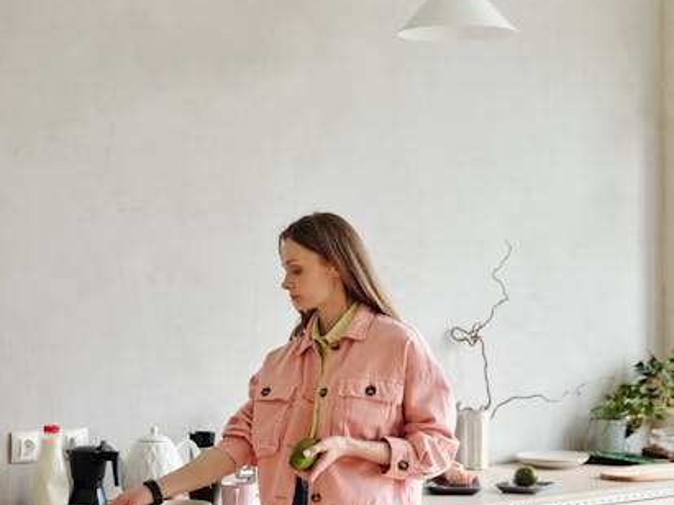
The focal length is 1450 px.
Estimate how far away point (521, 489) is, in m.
3.828
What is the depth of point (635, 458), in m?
4.465
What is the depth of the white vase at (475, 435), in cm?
424.2
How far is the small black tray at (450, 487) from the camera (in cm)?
381.0
